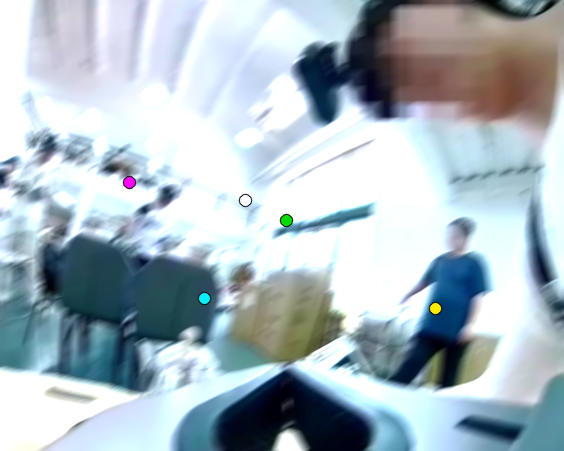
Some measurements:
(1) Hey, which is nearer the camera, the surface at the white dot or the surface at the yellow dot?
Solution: The surface at the yellow dot.
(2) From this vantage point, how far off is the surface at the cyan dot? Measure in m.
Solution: 0.83 m.
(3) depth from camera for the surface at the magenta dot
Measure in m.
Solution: 4.65 m.
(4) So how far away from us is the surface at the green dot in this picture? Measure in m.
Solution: 5.85 m.
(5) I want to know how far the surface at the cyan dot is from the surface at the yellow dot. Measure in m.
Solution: 1.77 m.
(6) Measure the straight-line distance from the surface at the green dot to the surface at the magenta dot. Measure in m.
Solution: 4.63 m.
